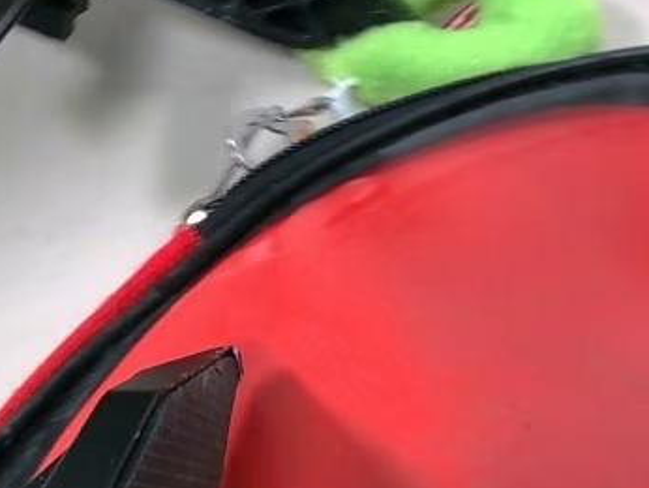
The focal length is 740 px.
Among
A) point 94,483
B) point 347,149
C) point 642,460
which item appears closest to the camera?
point 94,483

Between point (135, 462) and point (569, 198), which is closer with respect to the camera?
point (135, 462)

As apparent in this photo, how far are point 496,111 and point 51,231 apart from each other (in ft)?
0.31

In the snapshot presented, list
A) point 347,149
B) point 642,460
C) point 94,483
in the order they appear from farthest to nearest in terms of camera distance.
point 347,149 > point 642,460 > point 94,483

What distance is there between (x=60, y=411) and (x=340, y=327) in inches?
1.81

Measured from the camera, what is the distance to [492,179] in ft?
0.39

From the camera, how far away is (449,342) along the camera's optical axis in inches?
4.11

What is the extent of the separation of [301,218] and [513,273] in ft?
0.11

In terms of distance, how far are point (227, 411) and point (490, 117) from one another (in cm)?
6.6

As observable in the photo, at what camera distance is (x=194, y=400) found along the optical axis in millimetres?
86

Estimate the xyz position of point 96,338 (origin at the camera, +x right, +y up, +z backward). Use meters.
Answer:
(-0.036, -0.015, -0.121)

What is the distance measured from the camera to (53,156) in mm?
168

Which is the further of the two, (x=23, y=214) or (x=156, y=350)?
(x=23, y=214)

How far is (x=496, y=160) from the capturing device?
0.399ft

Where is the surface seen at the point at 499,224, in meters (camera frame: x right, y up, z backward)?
(0.027, 0.003, -0.114)

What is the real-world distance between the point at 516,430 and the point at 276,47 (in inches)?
4.14

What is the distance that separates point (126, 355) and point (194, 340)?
0.50 inches

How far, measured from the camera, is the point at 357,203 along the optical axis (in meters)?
0.12

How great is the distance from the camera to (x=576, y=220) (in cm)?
11.3

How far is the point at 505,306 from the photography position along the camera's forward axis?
0.11 meters

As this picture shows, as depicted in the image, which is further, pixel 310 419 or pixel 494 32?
pixel 494 32

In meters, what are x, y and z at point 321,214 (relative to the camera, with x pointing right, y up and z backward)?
(0.000, 0.005, -0.120)

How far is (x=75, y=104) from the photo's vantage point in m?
0.17
